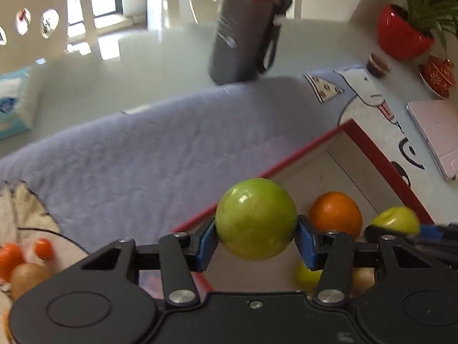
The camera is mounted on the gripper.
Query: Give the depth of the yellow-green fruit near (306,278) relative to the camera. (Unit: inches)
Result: roughly 7.9 inches
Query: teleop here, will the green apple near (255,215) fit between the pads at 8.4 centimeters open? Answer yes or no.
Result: yes
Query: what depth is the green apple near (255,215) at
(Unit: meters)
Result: roughly 0.117 meters
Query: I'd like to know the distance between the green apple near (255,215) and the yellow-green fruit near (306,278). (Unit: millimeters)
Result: roughly 121 millimeters
